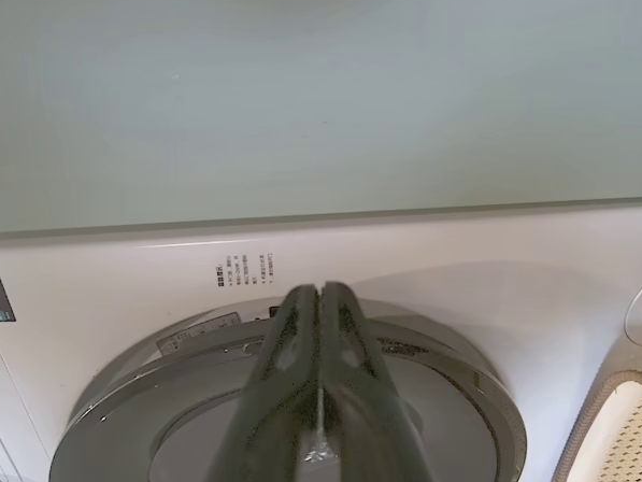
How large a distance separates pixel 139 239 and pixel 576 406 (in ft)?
1.590

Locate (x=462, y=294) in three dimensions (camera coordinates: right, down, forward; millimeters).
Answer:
(123, 47, 459)

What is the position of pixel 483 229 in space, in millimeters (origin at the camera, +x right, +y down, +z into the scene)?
(131, -9, 426)

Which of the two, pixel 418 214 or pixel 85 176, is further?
pixel 418 214

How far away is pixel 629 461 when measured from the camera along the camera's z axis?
0.609 metres

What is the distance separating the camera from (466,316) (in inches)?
18.66

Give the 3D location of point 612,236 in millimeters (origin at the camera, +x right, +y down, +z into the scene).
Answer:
(251, -4, 449)

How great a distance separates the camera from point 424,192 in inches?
15.73

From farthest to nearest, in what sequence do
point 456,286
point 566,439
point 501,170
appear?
point 566,439, point 456,286, point 501,170

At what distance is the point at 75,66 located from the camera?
1.051ft

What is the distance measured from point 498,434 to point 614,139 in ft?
0.958

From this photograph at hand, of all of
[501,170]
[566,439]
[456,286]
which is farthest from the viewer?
[566,439]

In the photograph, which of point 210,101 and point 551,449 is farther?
point 551,449

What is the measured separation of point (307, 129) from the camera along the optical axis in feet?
1.186

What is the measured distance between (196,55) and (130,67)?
4.1 centimetres

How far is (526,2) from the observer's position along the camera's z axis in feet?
1.103

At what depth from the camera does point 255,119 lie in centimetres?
35.3

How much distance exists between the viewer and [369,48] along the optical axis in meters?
0.339

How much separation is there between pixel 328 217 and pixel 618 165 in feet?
0.767

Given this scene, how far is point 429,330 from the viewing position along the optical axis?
47.6 cm

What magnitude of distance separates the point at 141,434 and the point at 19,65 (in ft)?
1.062

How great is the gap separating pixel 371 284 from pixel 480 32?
0.209m

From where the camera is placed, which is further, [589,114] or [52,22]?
[589,114]
